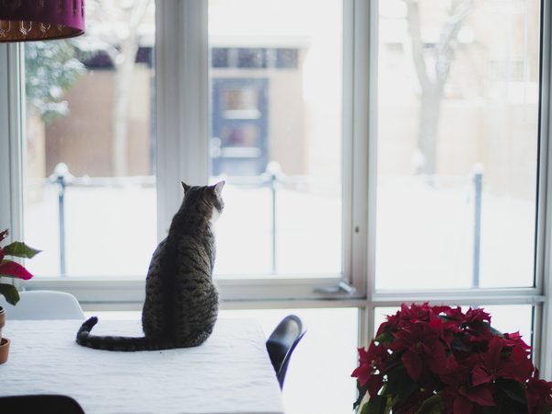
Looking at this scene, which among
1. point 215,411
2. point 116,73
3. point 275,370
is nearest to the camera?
point 215,411

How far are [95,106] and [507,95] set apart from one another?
1.79 metres

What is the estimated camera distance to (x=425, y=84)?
2.96 m

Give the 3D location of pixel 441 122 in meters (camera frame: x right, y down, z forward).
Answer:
(0.72, -0.37, 2.99)

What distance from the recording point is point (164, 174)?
287 cm

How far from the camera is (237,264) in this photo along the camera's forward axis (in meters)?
2.96

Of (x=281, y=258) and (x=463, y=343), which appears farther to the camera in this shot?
(x=281, y=258)

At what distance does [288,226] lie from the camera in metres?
2.98

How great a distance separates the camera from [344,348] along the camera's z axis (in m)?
3.02

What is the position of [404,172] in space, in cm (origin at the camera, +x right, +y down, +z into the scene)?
(56, -15, 299)

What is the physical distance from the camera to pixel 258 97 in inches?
115

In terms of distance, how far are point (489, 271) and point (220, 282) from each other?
3.94 feet

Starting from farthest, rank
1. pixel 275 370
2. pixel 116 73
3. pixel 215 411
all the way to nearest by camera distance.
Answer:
1. pixel 116 73
2. pixel 275 370
3. pixel 215 411

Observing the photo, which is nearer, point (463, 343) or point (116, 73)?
point (463, 343)

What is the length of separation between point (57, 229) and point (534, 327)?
2147 millimetres

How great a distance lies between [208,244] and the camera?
2.22 m

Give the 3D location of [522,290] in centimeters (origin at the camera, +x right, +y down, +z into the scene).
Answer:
(109, 37, 304)

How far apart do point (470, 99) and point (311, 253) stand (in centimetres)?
97

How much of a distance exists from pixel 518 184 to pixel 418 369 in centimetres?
156

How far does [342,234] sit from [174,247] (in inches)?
41.8

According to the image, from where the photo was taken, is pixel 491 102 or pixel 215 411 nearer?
pixel 215 411

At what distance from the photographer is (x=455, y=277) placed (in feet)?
10.0

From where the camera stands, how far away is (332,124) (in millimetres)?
2949
